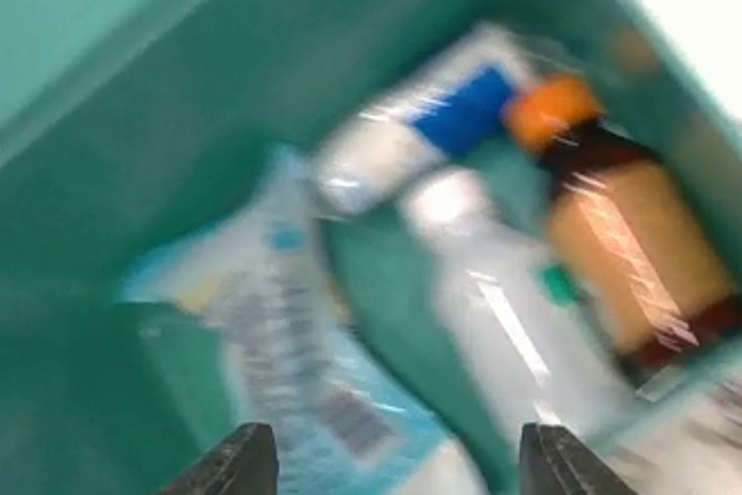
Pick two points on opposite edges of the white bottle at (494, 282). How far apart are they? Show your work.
Real size ≈ 9.7 cm
Endpoints: (435, 176), (579, 434)
Size in pixels = √((579 − 435)² + (434 − 176)²) = 295 px
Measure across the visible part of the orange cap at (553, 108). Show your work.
Real size ≈ 2.9 cm
Endpoints: (511, 134), (588, 87)
Size in pixels = √((588 − 511)² + (134 − 87)²) = 90 px
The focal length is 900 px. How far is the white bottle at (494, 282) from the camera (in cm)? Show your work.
Depth = focal length × real size / size in pixels = 900 × 9.7 / 295 = 29.6 cm
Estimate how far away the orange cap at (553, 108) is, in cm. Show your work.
Depth = focal length × real size / size in pixels = 900 × 2.9 / 90 = 29.0 cm
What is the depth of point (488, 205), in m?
0.298
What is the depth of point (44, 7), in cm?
29.0
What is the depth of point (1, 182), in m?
0.251
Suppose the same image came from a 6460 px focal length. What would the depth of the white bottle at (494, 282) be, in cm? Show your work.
Depth = focal length × real size / size in pixels = 6460 × 9.7 / 295 = 212.4 cm
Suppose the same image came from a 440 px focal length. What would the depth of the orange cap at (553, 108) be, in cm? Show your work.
Depth = focal length × real size / size in pixels = 440 × 2.9 / 90 = 14.2 cm
